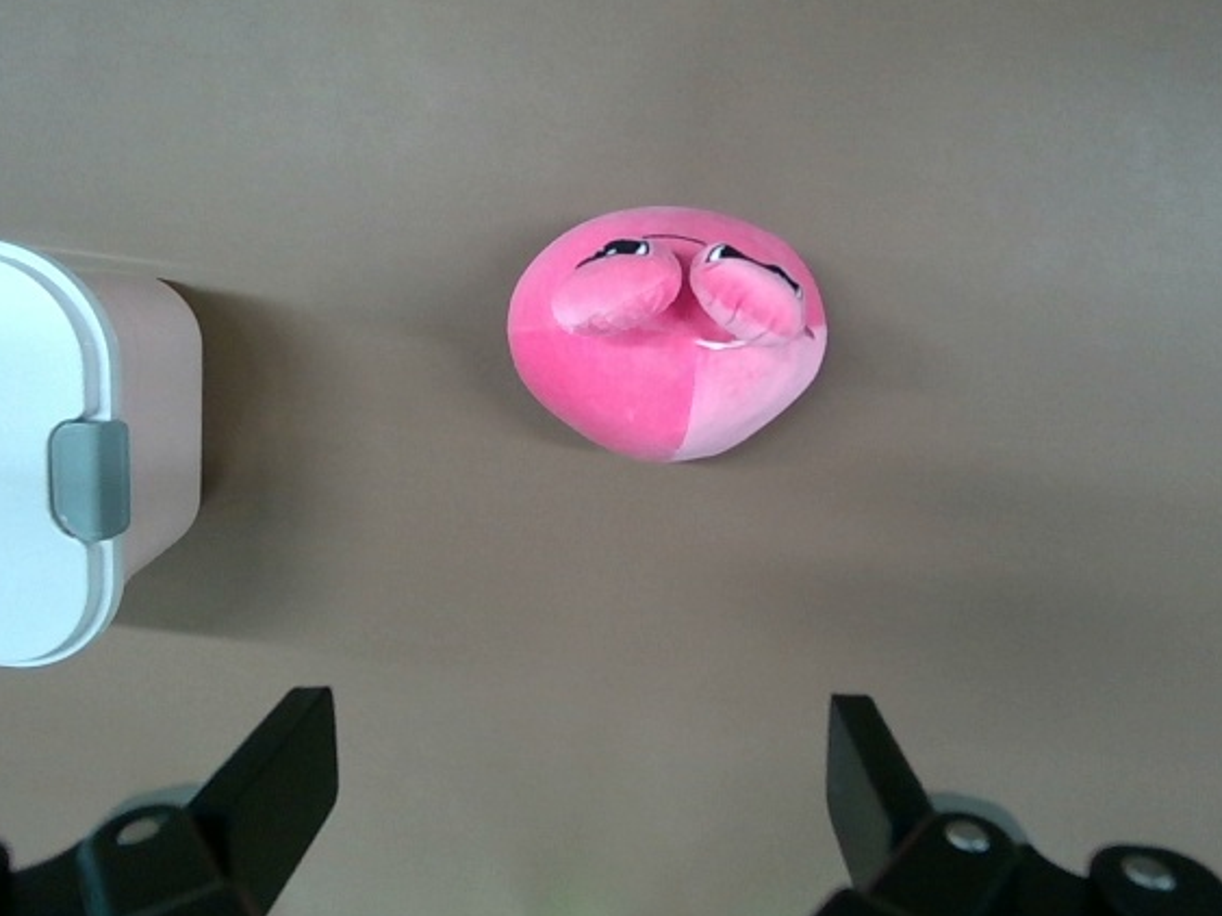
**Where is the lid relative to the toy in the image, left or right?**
left

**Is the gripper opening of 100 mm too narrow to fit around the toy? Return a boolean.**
true

